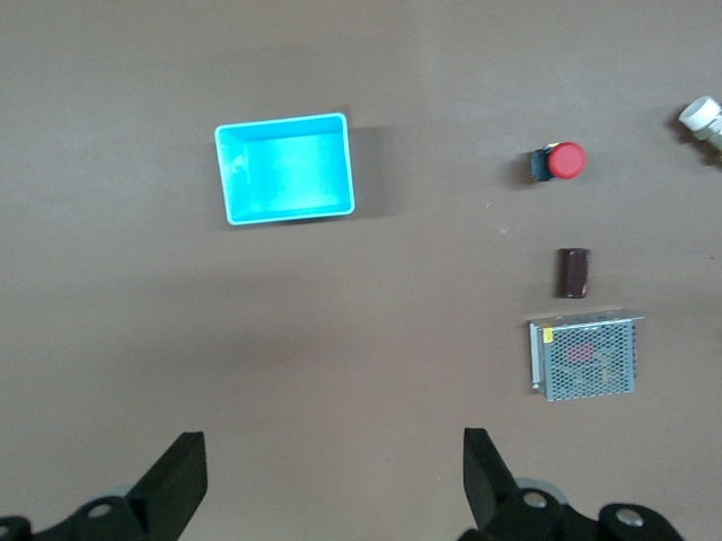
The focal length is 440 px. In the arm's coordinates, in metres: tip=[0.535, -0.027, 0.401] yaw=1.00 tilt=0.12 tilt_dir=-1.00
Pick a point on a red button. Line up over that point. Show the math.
Red button: pixel (568, 158)
Spot straight below the gripper: (372, 260)
Offset right in the image ≈ 0.212 m
Offset up in the image ≈ 0.121 m
Image right, in the arm's axes = (cos(yaw), sin(yaw)) = (cos(1.00), sin(1.00)) = (0.540, 0.841)
Image up, in the arm's axes = (-sin(yaw), cos(yaw)) = (-0.841, 0.540)
Move = offset right × image right + offset up × image up = 0.212 × (0.540, 0.841) + 0.121 × (-0.841, 0.540) = (0.013, 0.244) m
New position = tip + move = (0.535, -0.027) + (0.013, 0.244) = (0.548, 0.217) m
Length of the move = √(0.013² + 0.244²) = 0.244 m
Lined up already (within 0.02 m)? 0.244 ≥ 0.02, so no
